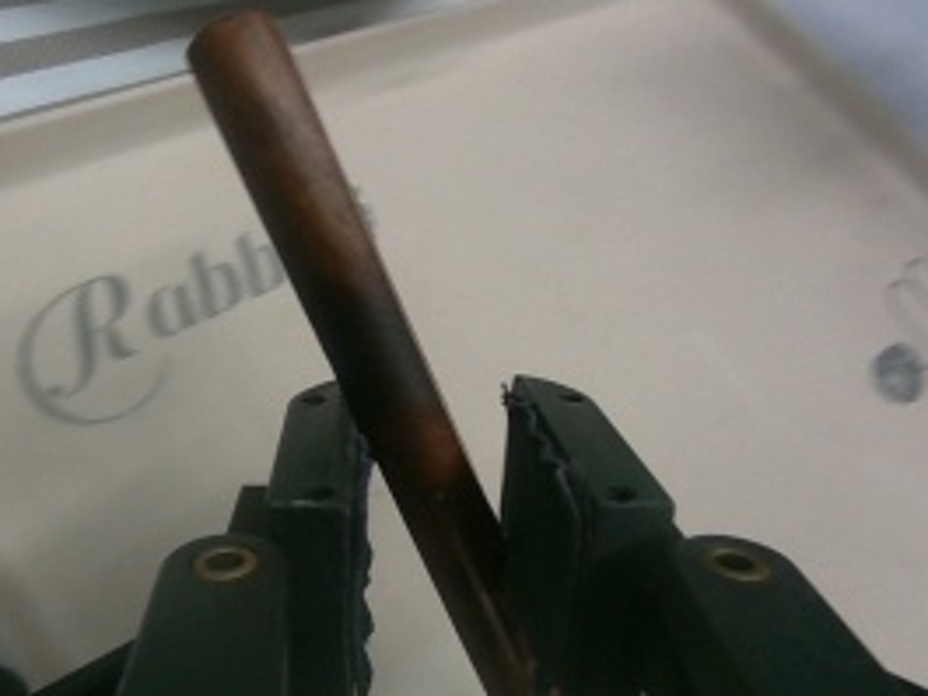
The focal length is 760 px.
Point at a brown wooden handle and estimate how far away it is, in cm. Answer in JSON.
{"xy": [243, 64], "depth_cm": 8.0}
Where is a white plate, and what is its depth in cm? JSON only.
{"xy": [670, 232], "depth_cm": 25.2}
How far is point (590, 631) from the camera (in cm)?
8.0
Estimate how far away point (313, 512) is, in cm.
7.7
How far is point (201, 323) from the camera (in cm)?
17.2
